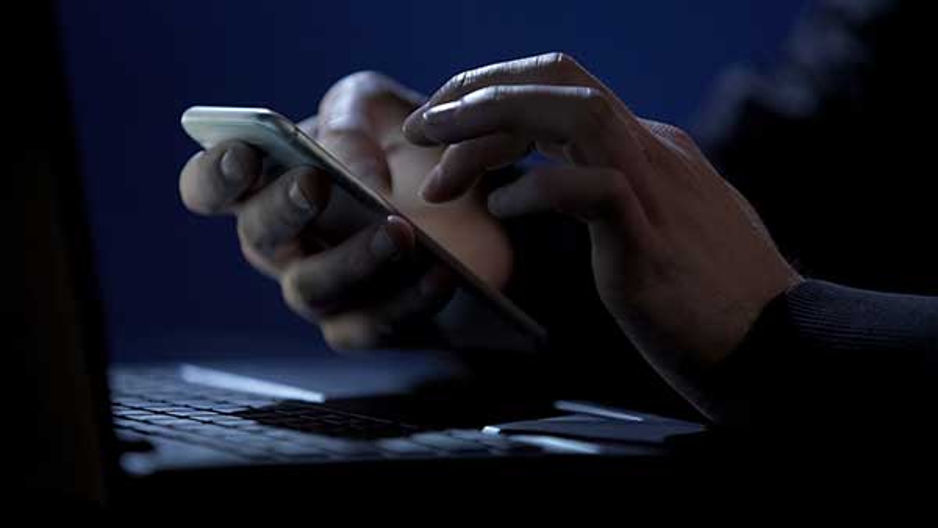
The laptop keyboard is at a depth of six hundred five millimetres.
